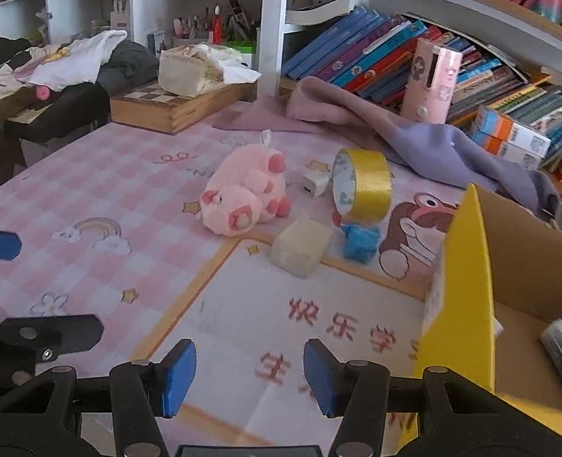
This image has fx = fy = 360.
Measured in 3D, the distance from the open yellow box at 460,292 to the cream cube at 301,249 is 15.2 cm.
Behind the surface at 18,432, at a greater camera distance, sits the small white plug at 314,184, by 39.9 cm.
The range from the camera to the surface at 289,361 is 27.2 cm.
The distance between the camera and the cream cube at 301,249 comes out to 33.6 cm.
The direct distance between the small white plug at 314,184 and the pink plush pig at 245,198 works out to 11.9 cm.
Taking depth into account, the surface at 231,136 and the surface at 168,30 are 56.2 cm apart.
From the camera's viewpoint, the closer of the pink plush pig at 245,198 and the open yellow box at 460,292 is the open yellow box.
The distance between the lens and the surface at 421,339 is 29.5 cm.
